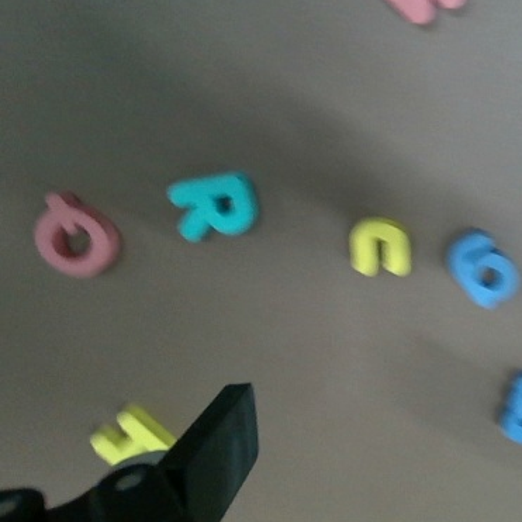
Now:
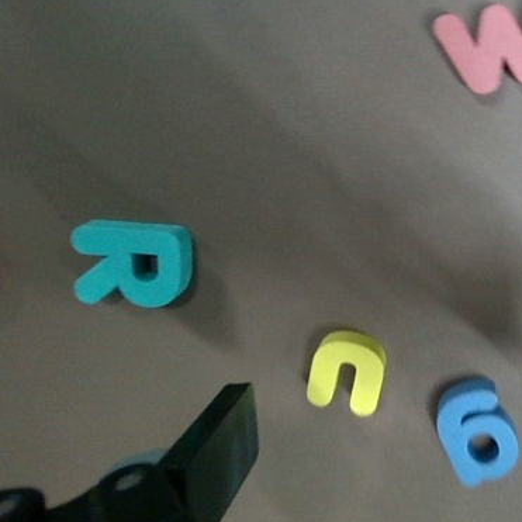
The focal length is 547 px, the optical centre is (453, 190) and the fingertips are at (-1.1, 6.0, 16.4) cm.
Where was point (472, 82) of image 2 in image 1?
[411, 16]
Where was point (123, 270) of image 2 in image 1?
[210, 212]
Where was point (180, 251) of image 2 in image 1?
[245, 189]
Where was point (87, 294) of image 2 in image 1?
[189, 233]
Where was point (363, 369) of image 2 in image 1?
[391, 241]
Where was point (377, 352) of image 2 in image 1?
[399, 228]
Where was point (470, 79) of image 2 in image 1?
[409, 15]
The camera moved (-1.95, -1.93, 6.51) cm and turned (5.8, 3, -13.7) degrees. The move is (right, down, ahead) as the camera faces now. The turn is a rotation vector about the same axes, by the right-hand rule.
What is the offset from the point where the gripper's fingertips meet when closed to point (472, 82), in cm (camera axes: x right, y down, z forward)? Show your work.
In image 1: (411, 16)
Lens distortion: small
Without the rotation = (411, 16) rotated by (-5.8, -3, 13.7) degrees = (419, 66)
Parallax in x = 419 - 472 = -53 px
Pixels from centre = 419 - 453 = -34 px
Depth = (focal length * move right - pixels from centre * move ahead) / parallax = (547 * (-1.95) - (-34) * 6.51) / (-53) = (-1066.65 - (-221.34)) / (-53) = -845.31 / (-53) = 15.9 cm
Right of the camera = (x - centre x) * depth / focal length = (472 - 453) * 15.9 / 547 = 0.6 cm
Down from the camera = (y - centre y) * depth / focal length = (82 - 190) * 15.9 / 547 = -3.1 cm
From the fingertips = (right, down, depth) - fingertips = (0.6, -3.1, 15.9) - (-1.1, 6.0, 16.4) = (1.7, -9.1, -0.5) cm
Between the fingers? no
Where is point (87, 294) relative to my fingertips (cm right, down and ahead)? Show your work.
In image 1: (189, 233)
Lens distortion: small
Without the rotation = (189, 233) rotated by (-5.8, -3, 13.7) degrees = (141, 221)
Parallax in y = 221 - 294 = -73 px
Pixels from centre = 221 - 190 = 31 px
Depth = (focal length * move down - pixels from centre * move ahead) / parallax = (547 * (-1.93) - 31 * 6.51) / (-73) = (-1055.71 - 201.81) / (-73) = -1257.52 / (-73) = 17.2 cm
Right of the camera = (x - centre x) * depth / focal length = (87 - 453) * 17.2 / 547 = -11.5 cm
Down from the camera = (y - centre y) * depth / focal length = (294 - 190) * 17.2 / 547 = 3.3 cm
From the fingertips = (right, down, depth) - fingertips = (-11.5, 3.3, 17.2) - (-1.1, 6.0, 16.4) = (-10.4, -2.7, 0.8) cm
Between the fingers? no
